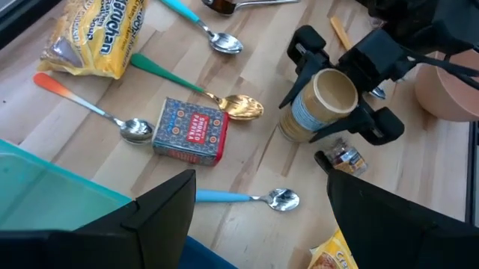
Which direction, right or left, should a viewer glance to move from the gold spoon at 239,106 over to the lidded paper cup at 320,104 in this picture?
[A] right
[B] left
A
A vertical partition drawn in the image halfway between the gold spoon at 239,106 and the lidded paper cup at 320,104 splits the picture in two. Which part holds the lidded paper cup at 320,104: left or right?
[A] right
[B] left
A
